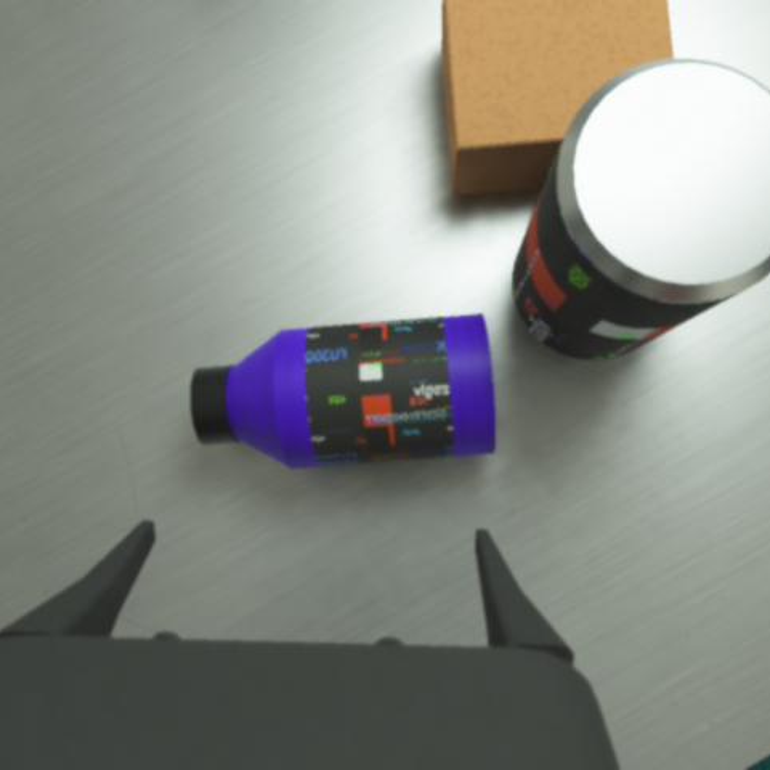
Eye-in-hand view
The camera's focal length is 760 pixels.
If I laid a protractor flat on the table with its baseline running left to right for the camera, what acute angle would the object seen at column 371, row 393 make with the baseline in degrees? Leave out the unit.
4
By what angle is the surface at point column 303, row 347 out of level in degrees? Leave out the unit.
38
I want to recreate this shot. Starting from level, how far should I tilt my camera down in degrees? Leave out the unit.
83
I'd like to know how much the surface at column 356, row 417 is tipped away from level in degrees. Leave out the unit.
24
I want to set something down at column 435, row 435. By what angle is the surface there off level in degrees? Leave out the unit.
45
